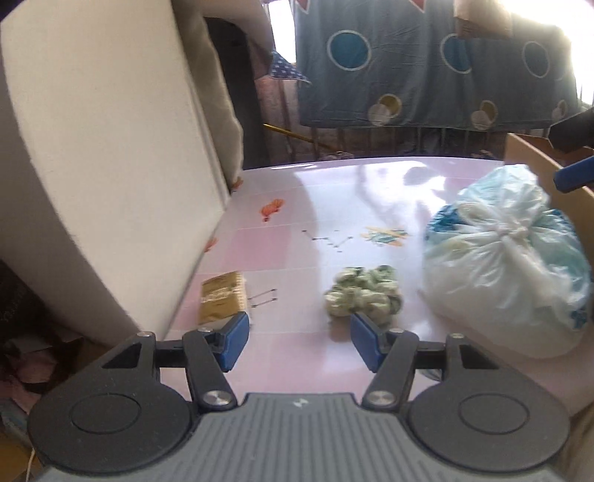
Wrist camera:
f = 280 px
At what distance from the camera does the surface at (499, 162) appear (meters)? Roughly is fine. About 0.49 m.
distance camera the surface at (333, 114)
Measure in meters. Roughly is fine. About 1.31 m.
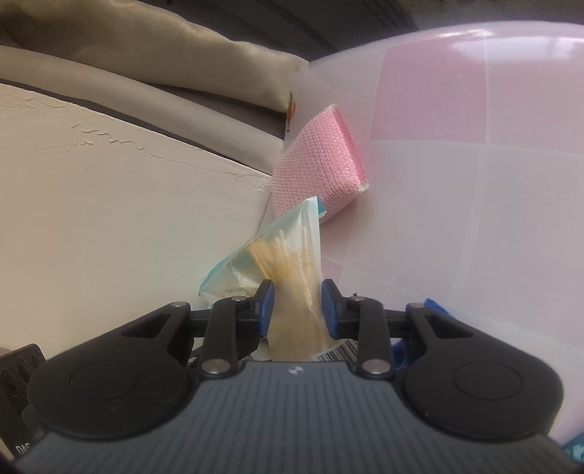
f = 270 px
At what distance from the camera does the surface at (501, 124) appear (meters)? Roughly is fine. About 0.13 m.
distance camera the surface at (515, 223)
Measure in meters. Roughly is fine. About 0.12 m.
